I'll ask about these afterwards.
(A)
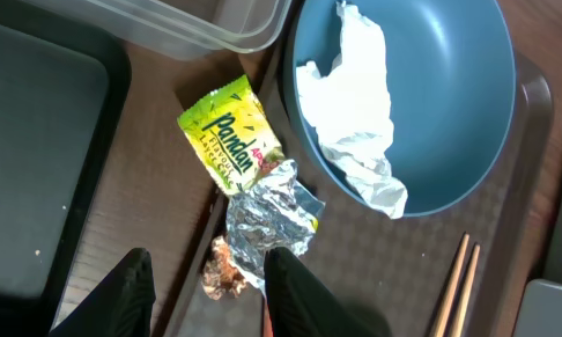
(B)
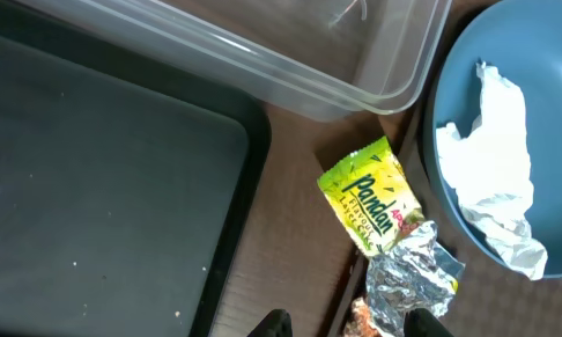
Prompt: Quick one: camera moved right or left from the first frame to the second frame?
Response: Left.

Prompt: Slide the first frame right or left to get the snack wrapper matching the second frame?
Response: Right.

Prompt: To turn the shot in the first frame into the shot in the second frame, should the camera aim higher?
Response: Yes.

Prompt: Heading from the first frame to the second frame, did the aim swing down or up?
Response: Up.

